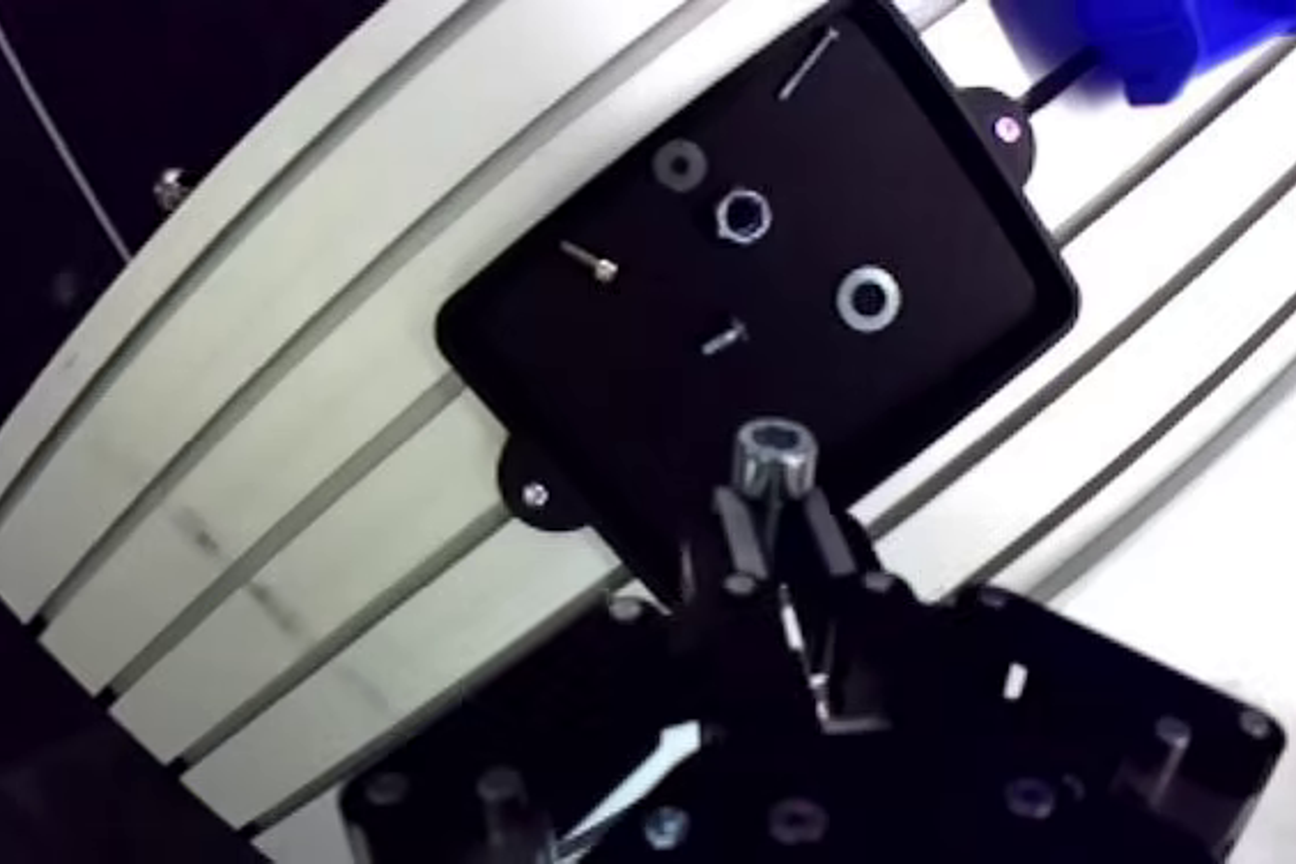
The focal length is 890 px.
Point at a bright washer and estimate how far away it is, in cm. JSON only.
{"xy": [872, 295], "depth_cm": 30.9}
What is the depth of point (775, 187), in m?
0.298
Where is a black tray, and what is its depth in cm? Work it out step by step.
Position in the image: (633, 380)
Edges: (639, 142), (895, 470)
Apparent size = sqrt((895 - 639)^2 + (470 - 142)^2) = 416 px
Actual size: about 15.1 cm
Depth = focal length * actual size / apparent size = 890 * 15.1 / 416 = 32.3 cm
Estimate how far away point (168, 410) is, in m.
0.326
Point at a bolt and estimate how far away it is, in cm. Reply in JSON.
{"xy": [775, 460], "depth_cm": 16.4}
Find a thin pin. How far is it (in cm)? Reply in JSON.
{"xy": [807, 63], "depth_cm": 28.2}
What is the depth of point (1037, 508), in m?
0.340
